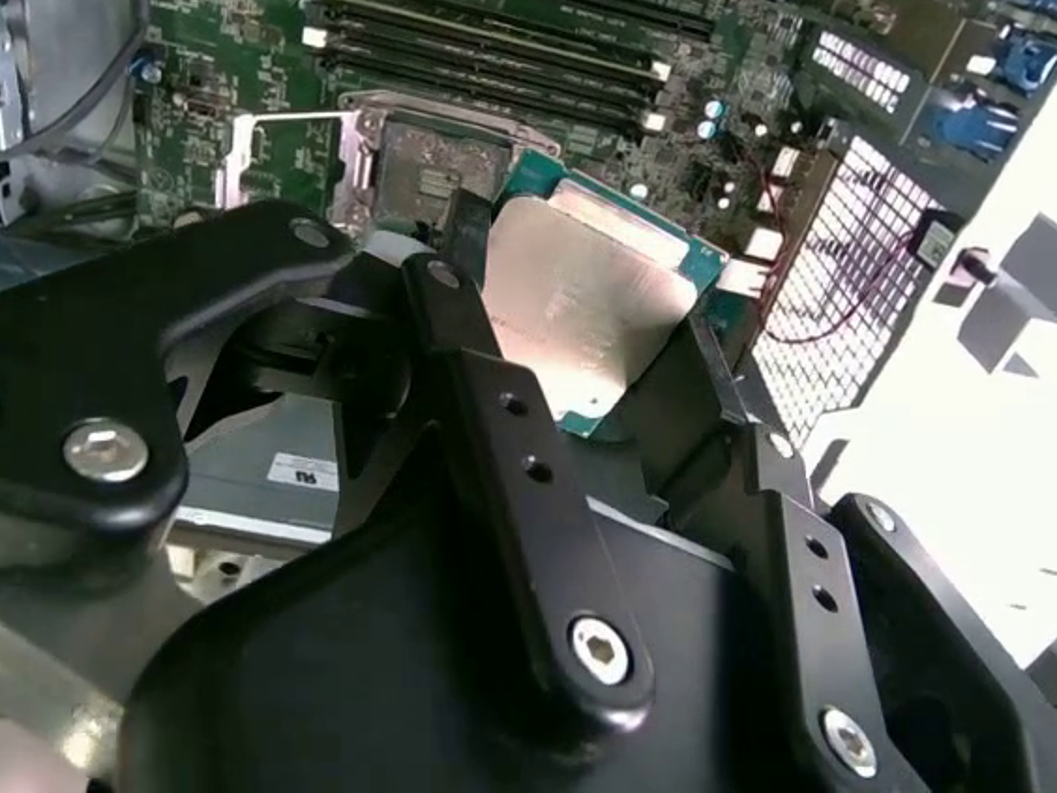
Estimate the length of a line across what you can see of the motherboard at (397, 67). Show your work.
Actual size ≈ 28.3 cm
Edge pixels: (152, 67), (791, 67)
Apparent size = 791 − 152 = 639 px
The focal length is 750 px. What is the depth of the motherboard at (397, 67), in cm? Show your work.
Distance from the camera = focal length × actual size ÷ apparent size = 750 × 28.3 ÷ 639 = 33.2 cm
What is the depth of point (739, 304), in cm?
37.5
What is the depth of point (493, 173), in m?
0.350
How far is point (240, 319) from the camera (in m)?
0.090
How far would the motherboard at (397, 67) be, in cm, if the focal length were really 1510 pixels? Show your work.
Distance from the camera = focal length × actual size ÷ apparent size = 1510 × 28.3 ÷ 639 = 66.9 cm
